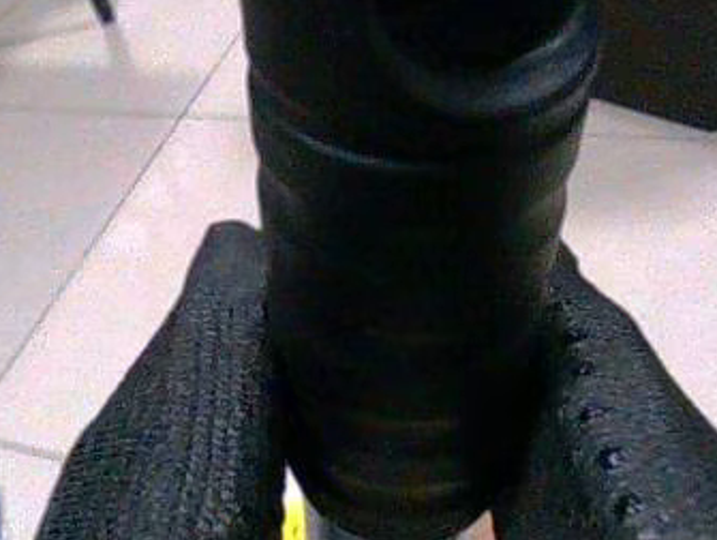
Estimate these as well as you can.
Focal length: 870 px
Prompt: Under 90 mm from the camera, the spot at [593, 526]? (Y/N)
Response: Y

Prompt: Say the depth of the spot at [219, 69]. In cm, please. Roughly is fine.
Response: 128 cm

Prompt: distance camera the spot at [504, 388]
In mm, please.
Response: 74 mm

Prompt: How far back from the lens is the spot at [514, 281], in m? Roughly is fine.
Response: 0.07 m

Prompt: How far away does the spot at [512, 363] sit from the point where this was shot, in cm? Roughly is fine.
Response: 7 cm

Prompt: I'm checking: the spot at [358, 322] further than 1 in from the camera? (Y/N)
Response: Y

